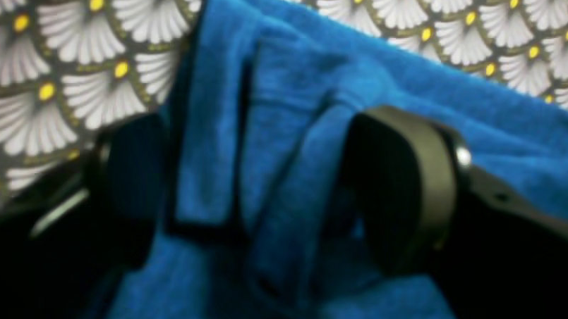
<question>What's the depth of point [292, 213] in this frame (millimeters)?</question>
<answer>127 mm</answer>
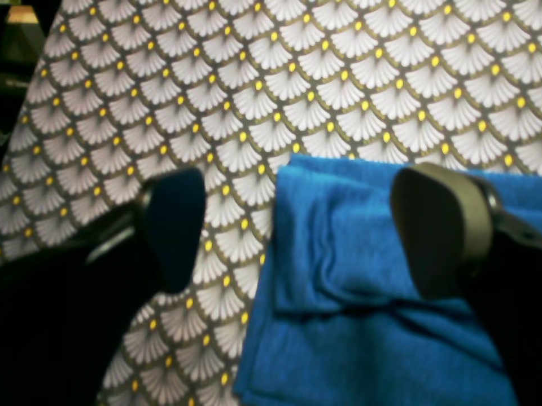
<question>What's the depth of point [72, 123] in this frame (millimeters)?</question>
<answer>256 mm</answer>
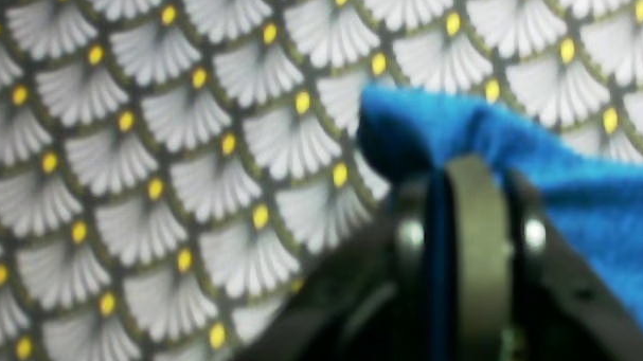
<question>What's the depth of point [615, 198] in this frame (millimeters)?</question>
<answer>137 mm</answer>
